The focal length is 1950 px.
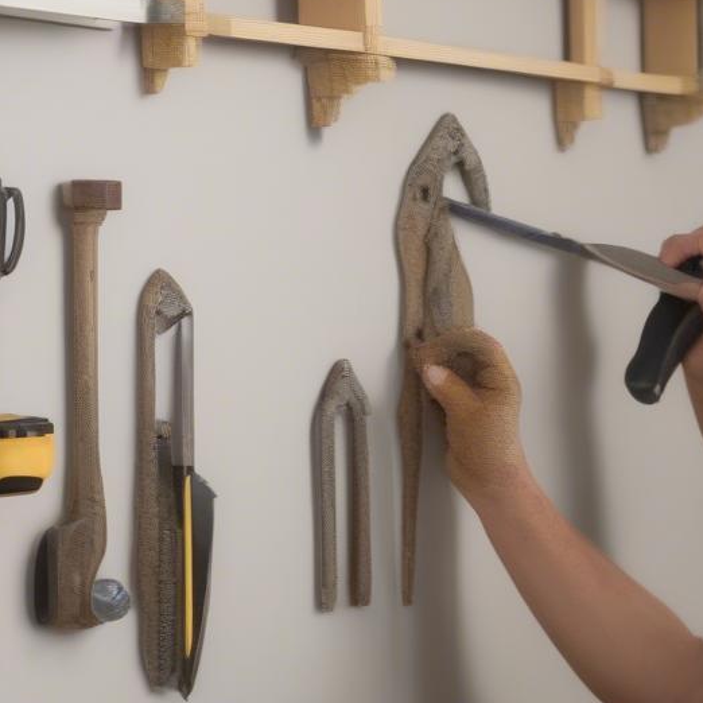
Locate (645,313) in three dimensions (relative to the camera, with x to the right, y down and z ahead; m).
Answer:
(0.37, -0.05, 2.43)

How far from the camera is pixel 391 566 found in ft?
6.70

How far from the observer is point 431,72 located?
82.0 inches

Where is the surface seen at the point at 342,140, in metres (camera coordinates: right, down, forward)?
(-0.01, -0.21, 1.96)

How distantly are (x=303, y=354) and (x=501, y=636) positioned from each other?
474 mm

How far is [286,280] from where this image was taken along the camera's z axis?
1.90 metres

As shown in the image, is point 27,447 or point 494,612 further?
point 494,612

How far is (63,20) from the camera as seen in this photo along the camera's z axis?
1575 mm

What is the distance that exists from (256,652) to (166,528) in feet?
0.63

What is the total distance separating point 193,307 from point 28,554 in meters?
0.29

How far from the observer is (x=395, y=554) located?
2.05 meters

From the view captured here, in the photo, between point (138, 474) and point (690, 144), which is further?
point (690, 144)

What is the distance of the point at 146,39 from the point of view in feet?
5.67

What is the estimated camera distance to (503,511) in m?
2.06

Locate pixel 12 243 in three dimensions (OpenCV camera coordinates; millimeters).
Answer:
(-272, -87, 1582)

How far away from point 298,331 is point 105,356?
264 mm

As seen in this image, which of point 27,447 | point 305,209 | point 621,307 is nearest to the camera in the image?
point 27,447

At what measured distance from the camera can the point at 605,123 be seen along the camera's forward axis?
2.37m

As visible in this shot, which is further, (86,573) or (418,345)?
(418,345)

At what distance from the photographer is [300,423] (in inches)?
75.8

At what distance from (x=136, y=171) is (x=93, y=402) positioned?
0.71 feet

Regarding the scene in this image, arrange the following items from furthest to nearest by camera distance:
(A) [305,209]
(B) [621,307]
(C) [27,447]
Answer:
(B) [621,307], (A) [305,209], (C) [27,447]

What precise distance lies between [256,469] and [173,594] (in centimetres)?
17
